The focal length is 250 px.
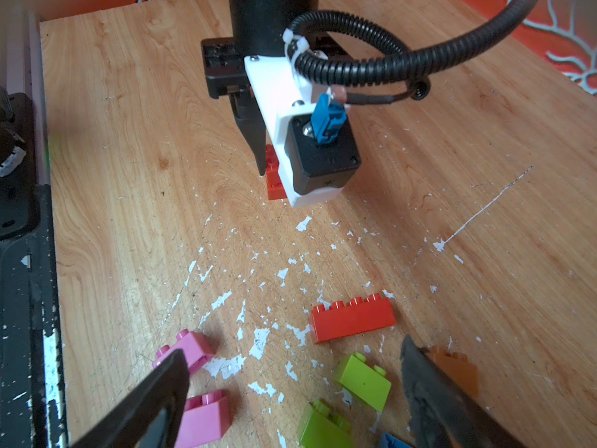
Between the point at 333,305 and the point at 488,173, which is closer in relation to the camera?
the point at 333,305

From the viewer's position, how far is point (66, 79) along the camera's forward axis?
338 millimetres

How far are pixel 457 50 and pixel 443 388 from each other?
11.3cm

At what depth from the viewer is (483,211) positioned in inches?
11.07

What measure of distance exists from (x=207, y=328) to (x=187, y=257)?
0.217 ft

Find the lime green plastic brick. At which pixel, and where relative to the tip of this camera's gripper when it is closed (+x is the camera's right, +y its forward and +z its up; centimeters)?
(364, 378), offset (4.8, 8.5, -5.3)

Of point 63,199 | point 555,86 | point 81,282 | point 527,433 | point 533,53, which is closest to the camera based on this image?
point 527,433

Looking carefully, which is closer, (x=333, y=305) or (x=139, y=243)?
(x=333, y=305)

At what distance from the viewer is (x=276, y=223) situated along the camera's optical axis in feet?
0.859

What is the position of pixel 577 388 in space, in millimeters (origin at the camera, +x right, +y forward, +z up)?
(230, 214, -127)

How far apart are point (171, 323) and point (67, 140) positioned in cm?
25.2

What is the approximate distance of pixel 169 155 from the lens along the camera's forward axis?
0.292 metres

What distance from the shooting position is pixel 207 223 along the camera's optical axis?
258 millimetres

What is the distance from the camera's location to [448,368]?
18.6cm

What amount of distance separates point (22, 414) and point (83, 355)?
4.8 cm

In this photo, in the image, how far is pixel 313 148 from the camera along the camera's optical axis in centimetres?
13.7

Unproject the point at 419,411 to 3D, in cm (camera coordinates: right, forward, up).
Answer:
(4.1, 8.6, -5.9)

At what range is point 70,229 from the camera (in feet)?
0.814
